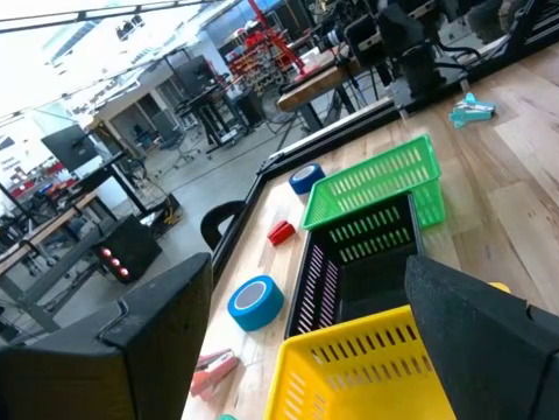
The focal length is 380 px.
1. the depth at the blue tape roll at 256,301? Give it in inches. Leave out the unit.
16.1
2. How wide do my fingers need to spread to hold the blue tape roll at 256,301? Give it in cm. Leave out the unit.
5.8
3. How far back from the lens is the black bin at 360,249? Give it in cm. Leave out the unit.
40.1
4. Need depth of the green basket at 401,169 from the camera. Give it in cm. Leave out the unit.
45.9
